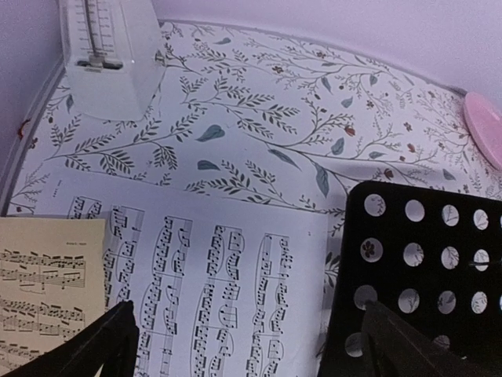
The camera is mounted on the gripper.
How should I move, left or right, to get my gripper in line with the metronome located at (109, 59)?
left

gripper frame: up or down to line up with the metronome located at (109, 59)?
up

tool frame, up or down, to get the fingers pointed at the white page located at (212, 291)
down

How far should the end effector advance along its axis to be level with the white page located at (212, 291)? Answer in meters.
0.096 m

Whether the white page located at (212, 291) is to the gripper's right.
no

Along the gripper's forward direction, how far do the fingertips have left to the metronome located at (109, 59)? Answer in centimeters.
18.4 cm

